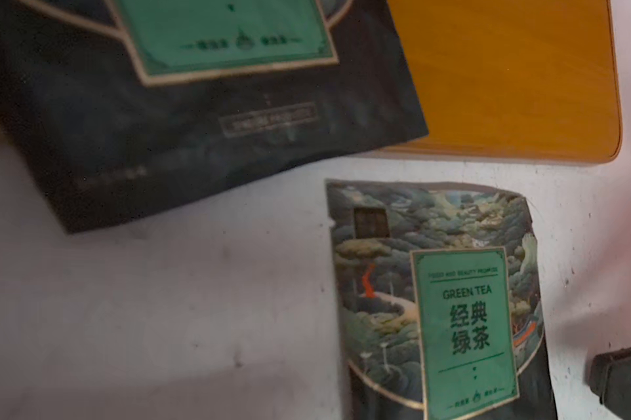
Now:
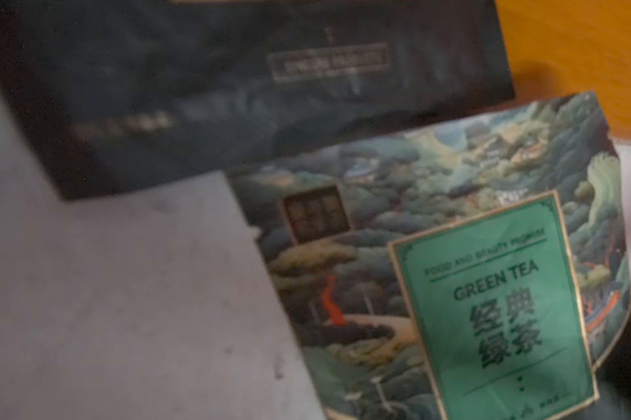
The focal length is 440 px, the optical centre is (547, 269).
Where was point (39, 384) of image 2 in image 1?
[49, 372]
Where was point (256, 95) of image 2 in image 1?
[211, 148]
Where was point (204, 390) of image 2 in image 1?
[177, 377]
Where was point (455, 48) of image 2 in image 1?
[373, 99]
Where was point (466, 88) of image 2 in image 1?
[385, 130]
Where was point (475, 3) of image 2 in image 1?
[389, 63]
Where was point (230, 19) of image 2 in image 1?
[190, 95]
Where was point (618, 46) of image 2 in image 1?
[524, 83]
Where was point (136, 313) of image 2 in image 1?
[121, 317]
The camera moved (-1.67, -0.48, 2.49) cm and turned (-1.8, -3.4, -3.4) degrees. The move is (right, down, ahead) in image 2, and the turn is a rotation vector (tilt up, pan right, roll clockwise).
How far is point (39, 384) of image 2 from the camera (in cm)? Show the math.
Match in image 1: (49, 372)
Lens distortion: small
Corrected for the turn = (49, 372) rotated by (1.8, 3.4, 3.4) degrees = (103, 325)
Disparity in x = 103 - 39 = 64 px
Pixels from centre = 103 - 547 = -444 px
Depth = (focal length * move right - pixels from centre * move ahead) / disparity = (440 * (-1.67) - (-444) * 2.49) / 64 = (-734.8 - (-1105.56)) / 64 = 370.76 / 64 = 5.8 cm
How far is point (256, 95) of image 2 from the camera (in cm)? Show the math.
Match in image 1: (211, 148)
Lens distortion: small, but non-square pixels can throw off triangulation
Depth by eye: about 6.4 cm
